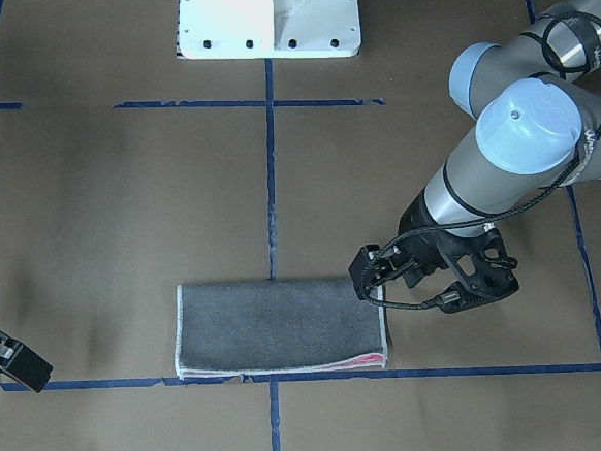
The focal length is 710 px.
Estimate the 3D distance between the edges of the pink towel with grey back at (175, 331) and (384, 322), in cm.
25.0
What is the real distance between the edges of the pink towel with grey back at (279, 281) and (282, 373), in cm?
11.4
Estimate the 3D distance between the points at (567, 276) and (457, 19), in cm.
43.8
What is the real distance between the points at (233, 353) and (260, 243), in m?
0.155
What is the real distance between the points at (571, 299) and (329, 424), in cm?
34.2
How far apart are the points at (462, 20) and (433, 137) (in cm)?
22.4
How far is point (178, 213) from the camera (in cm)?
91.7
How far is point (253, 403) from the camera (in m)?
0.818
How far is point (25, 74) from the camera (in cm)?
99.8
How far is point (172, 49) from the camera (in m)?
1.025
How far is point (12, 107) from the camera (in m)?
0.971
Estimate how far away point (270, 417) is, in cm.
81.3
